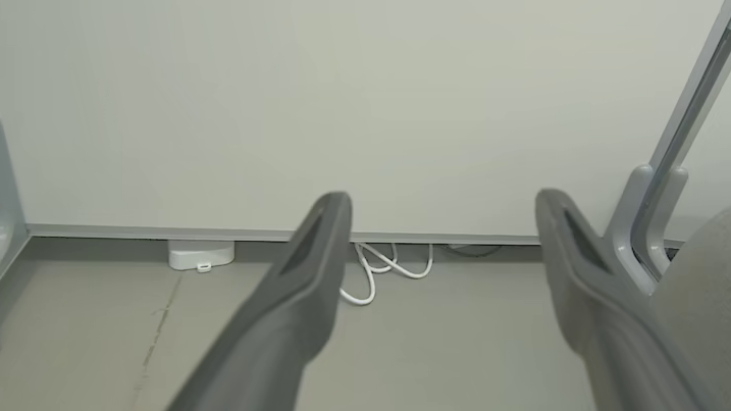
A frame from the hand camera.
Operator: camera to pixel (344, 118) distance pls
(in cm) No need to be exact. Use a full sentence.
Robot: From the lens, pixel (344, 118) is about 70cm away.
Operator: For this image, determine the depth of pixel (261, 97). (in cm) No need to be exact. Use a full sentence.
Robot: By my estimate, pixel (261, 97) is 68cm from the camera.
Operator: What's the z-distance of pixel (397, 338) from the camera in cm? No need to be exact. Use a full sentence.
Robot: The depth of pixel (397, 338) is 76cm.
